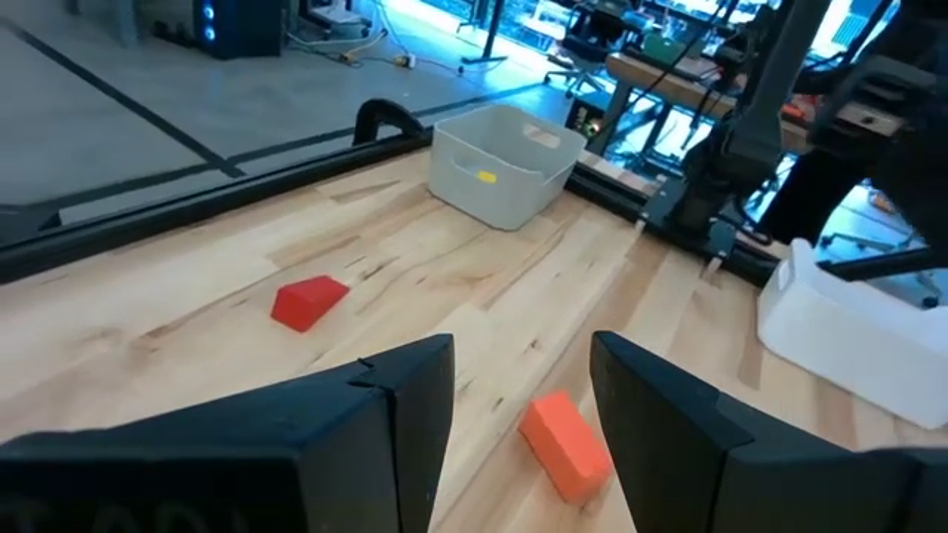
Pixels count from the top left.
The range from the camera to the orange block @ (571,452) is 300 millimetres.
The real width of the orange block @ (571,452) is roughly 40 millimetres.
